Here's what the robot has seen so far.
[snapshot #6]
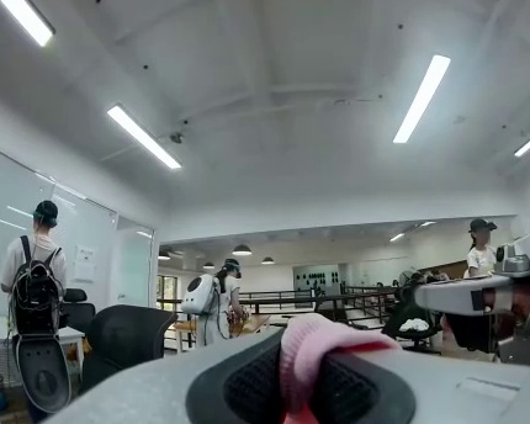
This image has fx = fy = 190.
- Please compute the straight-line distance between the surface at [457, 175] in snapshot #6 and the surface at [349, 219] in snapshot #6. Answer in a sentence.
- My estimate is 2.8 metres.
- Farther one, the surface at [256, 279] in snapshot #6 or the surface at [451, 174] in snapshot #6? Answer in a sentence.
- The farther one is the surface at [256, 279] in snapshot #6.
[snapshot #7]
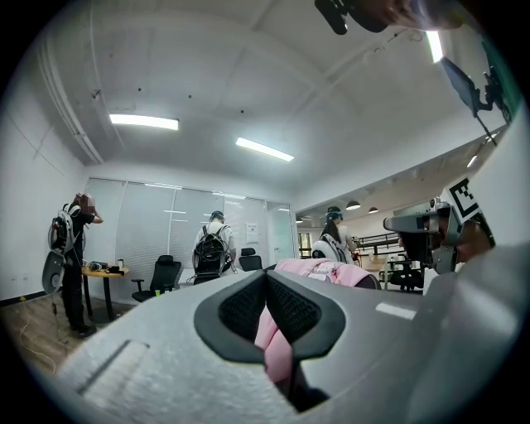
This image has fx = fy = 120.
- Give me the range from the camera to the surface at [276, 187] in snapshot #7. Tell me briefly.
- Roughly 3.8 metres.
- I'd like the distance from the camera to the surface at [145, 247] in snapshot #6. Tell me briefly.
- Estimated at 3.4 metres.
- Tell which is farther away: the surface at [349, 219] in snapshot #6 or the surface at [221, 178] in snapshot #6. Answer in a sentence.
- That's the surface at [221, 178] in snapshot #6.
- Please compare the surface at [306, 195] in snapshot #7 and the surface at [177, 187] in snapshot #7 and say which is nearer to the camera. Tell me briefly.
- Closer: the surface at [177, 187] in snapshot #7
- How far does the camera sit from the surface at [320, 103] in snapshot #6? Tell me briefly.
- About 1.8 metres.
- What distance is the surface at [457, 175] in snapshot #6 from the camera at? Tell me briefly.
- 2.7 metres, roughly.
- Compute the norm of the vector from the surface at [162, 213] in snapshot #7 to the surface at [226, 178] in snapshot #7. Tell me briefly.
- Best guess: 1.7 metres.
